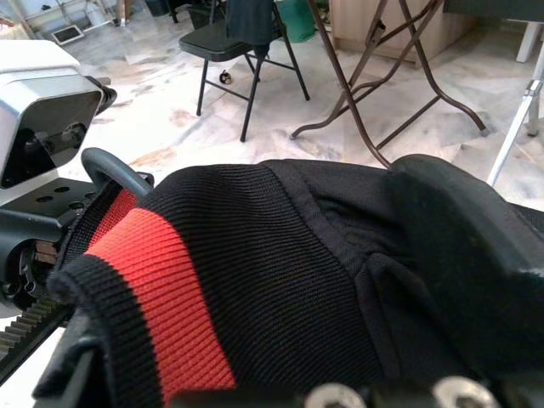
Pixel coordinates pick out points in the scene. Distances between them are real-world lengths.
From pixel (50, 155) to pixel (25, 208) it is 24 mm.
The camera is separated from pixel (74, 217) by 134 mm.
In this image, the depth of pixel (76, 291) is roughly 67 mm.
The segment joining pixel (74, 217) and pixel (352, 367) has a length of 116 mm.
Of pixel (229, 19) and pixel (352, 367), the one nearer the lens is pixel (352, 367).
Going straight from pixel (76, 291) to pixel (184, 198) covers 28 mm.
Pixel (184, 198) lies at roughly 75 mm from the camera.
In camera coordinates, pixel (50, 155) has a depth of 137 mm.
